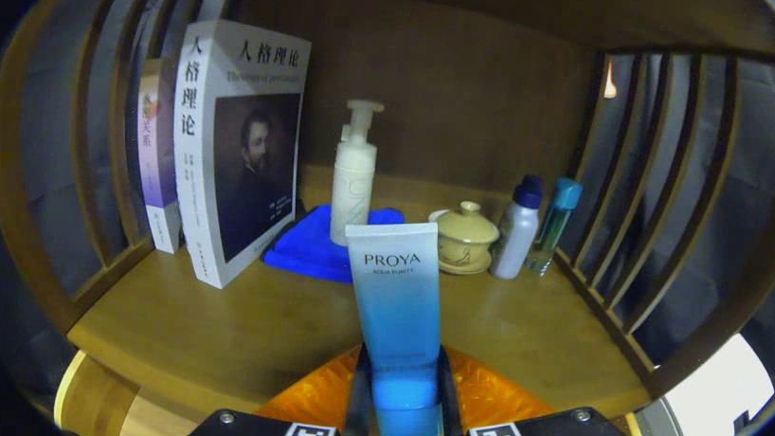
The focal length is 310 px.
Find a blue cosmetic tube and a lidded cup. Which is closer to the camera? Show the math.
Blue cosmetic tube: pixel (396, 309), depth ~ 11.7 cm
Lidded cup: pixel (465, 235), depth ~ 31.6 cm
Depths: 11.7 < 31.6
Answer: blue cosmetic tube
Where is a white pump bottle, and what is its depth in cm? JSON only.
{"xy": [353, 183], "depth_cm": 31.1}
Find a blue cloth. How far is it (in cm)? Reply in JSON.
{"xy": [309, 252], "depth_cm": 30.8}
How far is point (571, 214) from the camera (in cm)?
34.3
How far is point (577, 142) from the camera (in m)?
0.394
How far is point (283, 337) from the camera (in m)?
0.219
